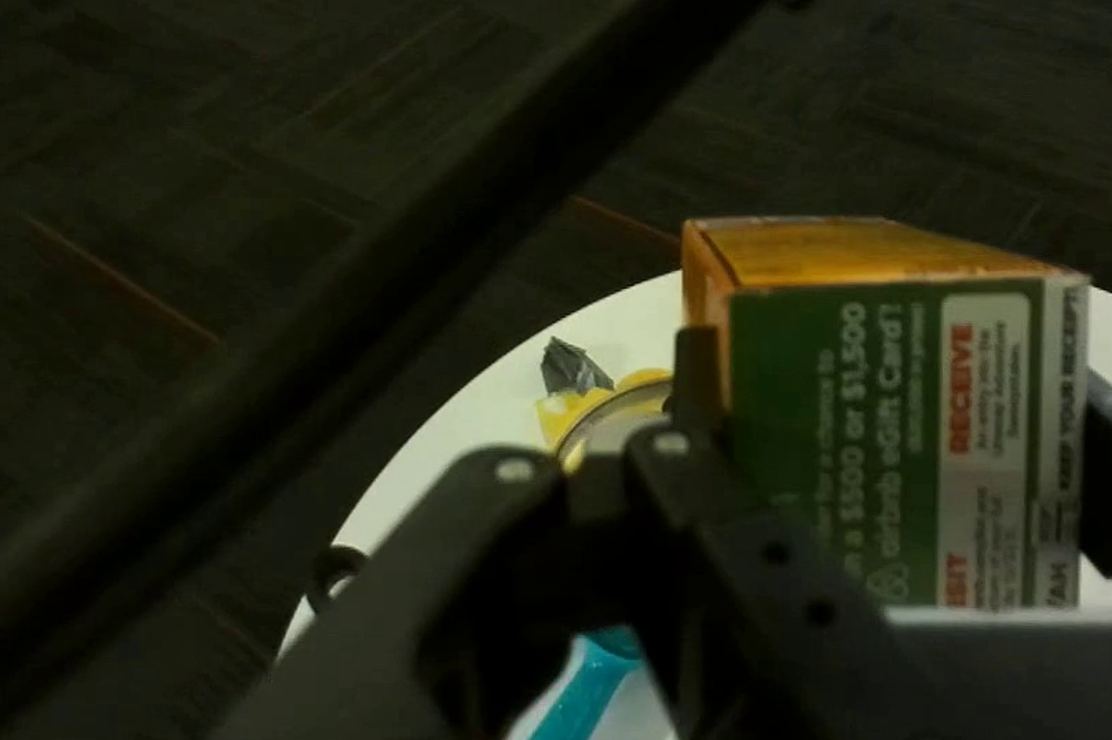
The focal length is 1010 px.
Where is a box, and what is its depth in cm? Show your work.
Pixel: (874, 365)
Opposite edges: (718, 407), (1080, 420)
Size in pixels = √((1080 - 718)² + (420 - 407)²) = 362 px
Physical size ≈ 4.9 cm
Distance from the camera = focal length × physical size / size in pixels = 1010 × 4.9 / 362 = 13.7 cm
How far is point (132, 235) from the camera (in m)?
1.95
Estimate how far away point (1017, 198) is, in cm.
179.8
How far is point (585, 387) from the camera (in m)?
0.61
